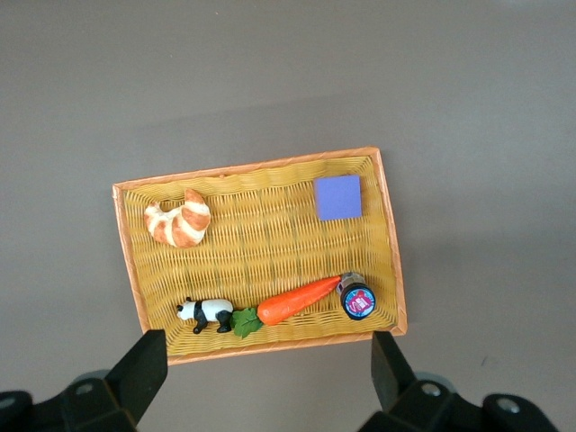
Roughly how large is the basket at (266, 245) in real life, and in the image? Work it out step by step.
True size ~ 39.7 cm
Edges: (129, 277), (396, 238)
Size in pixels = sqrt((396 - 129)**2 + (277 - 238)**2) = 270 px
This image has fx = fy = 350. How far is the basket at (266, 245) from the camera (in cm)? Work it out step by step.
Depth = focal length * true size / size in pixels = 350 * 39.7 / 270 = 51.5 cm
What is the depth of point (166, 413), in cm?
59.9
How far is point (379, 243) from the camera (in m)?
0.530
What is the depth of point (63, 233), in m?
0.572
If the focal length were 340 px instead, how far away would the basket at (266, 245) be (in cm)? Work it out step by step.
Depth = focal length * true size / size in pixels = 340 * 39.7 / 270 = 50.0 cm
